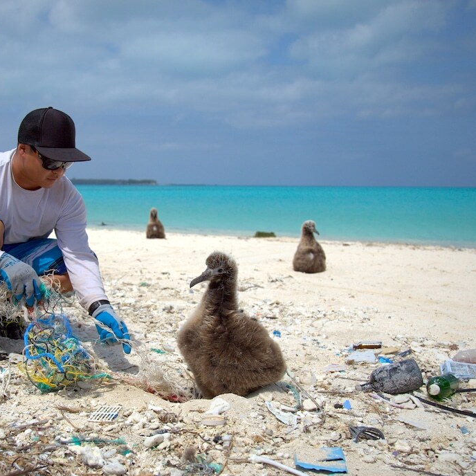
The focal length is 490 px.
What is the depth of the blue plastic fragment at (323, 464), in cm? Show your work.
Edges: (294, 461), (345, 461)
True size ≈ 28.6 cm
Size in pixels = 345 − 294 = 51 px
Distance = focal length × true size / size in pixels = 490 × 28.6 / 51 = 274.8 cm
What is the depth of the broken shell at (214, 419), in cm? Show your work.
Edges: (201, 420), (225, 420)
True size ≈ 16.2 cm
Size in pixels = 225 − 201 = 24 px
Distance = focal length × true size / size in pixels = 490 × 16.2 / 24 = 330.8 cm
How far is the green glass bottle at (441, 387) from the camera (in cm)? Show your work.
Edges: (426, 386), (458, 386)
True size ≈ 23.7 cm
Size in pixels = 458 − 426 = 32 px
Distance = focal length × true size / size in pixels = 490 × 23.7 / 32 = 362.9 cm
